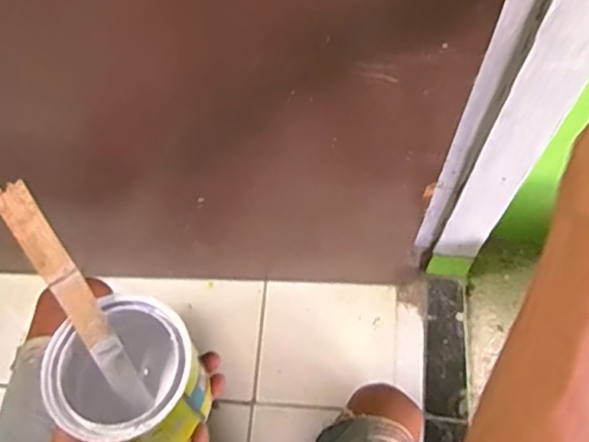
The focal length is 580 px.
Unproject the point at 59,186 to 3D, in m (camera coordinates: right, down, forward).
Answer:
(-0.292, -0.044, 0.722)

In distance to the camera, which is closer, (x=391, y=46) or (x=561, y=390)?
(x=561, y=390)

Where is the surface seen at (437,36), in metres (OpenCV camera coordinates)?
(0.108, -0.139, 0.427)

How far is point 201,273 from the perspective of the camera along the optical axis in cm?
95.9

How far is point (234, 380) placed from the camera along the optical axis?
91.5 centimetres

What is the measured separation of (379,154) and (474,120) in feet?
0.335

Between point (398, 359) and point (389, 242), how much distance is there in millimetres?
204

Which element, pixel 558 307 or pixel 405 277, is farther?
pixel 405 277

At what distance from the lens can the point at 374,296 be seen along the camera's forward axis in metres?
0.953

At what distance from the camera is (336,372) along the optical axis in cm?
90.8

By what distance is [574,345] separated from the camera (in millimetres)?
306

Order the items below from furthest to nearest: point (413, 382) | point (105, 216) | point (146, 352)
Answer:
point (413, 382), point (105, 216), point (146, 352)

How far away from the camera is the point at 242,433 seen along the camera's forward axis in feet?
2.879

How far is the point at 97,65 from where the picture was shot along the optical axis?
0.643 meters

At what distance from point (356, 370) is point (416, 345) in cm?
10.0

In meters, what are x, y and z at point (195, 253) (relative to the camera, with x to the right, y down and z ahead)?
(-0.150, 0.049, 0.887)

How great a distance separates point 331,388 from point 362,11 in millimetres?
633

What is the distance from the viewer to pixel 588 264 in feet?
0.977

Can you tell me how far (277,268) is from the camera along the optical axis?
0.940 meters

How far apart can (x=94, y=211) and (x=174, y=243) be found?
127 mm

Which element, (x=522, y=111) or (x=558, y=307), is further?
(x=522, y=111)

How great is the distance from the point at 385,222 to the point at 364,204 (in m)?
0.055

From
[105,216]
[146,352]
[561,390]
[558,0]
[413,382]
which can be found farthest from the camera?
[413,382]
